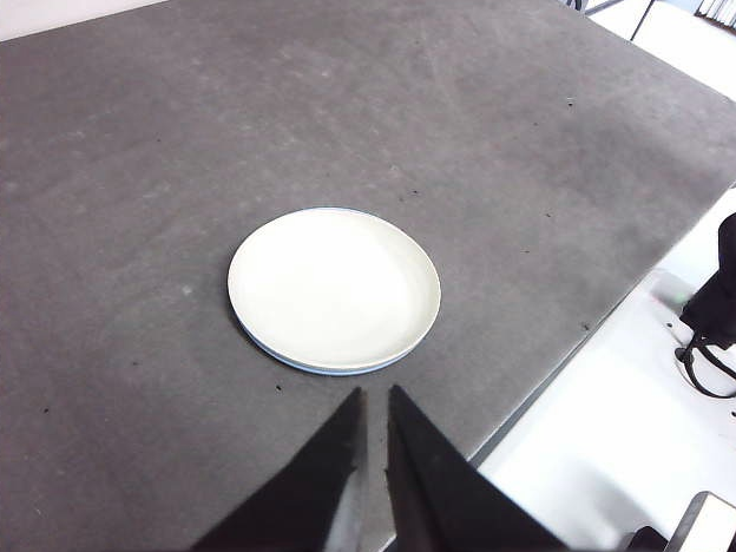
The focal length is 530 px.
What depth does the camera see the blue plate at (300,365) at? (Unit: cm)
48.1 cm or so.
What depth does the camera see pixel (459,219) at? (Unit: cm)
62.7 cm or so.
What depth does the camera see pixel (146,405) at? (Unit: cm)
44.6 cm or so.
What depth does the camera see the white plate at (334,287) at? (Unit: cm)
53.8 cm or so.
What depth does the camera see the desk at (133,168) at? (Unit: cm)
60.8 cm or so.
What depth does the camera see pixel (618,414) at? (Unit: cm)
49.6 cm or so.
